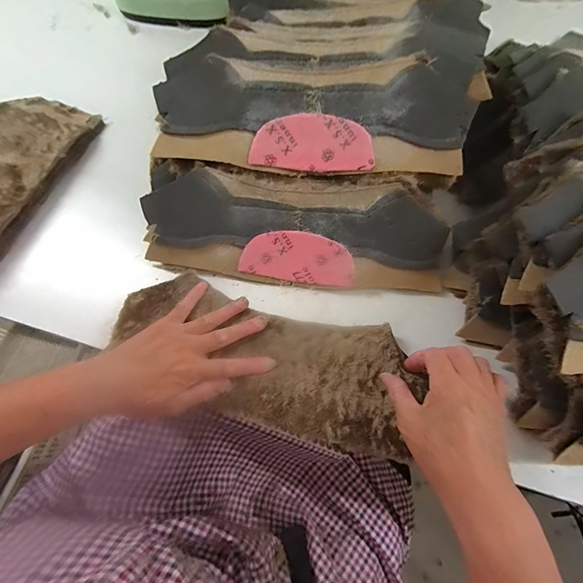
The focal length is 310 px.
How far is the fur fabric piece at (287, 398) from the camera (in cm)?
32.8
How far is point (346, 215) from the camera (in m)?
0.33
